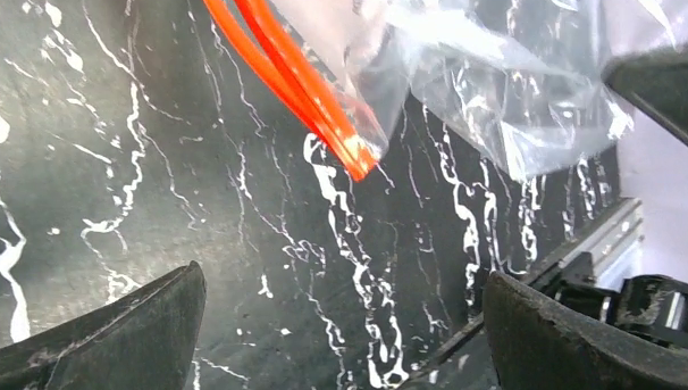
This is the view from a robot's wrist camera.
- Measure the straight-line distance from point (23, 198) to point (561, 11). [mm]
- About 260 millimeters, straight-line.
- From this vantage point, how far off is point (140, 72)? [mm]
- 259 millimeters or so.
- Report the depth value at point (23, 198). [mm]
- I'd estimate 224 millimeters.
